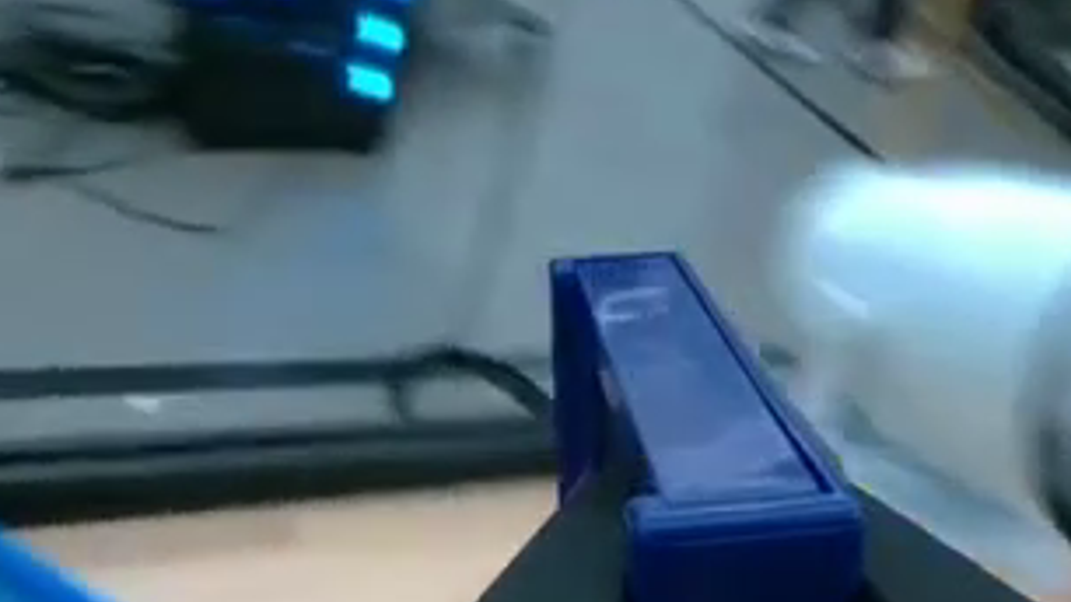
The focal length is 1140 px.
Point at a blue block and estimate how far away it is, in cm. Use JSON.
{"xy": [673, 411], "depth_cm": 9.5}
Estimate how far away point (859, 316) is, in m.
0.367
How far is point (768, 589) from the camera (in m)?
0.079
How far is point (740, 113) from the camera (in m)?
3.522
